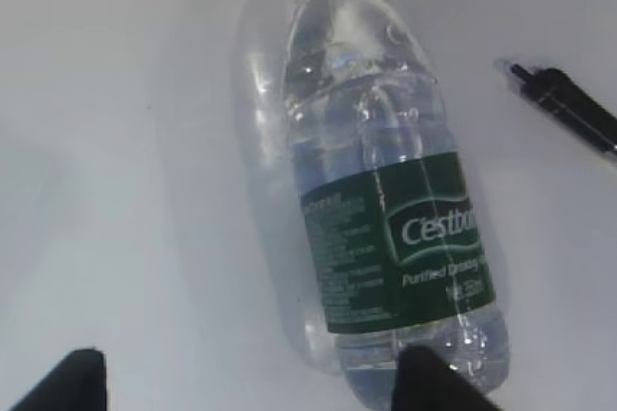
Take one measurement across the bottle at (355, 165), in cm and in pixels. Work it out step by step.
Actual size ≈ 5.6 cm
Edges: (297, 182), (454, 139)
Size in pixels = √((454 - 297)² + (182 - 139)²) = 163 px
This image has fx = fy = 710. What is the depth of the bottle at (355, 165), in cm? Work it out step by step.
Depth = focal length × actual size / size in pixels = 710 × 5.6 / 163 = 24.4 cm
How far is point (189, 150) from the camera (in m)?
0.292
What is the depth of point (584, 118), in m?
0.288
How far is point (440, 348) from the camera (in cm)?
23.4
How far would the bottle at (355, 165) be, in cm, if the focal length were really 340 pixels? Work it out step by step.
Depth = focal length × actual size / size in pixels = 340 × 5.6 / 163 = 11.7 cm
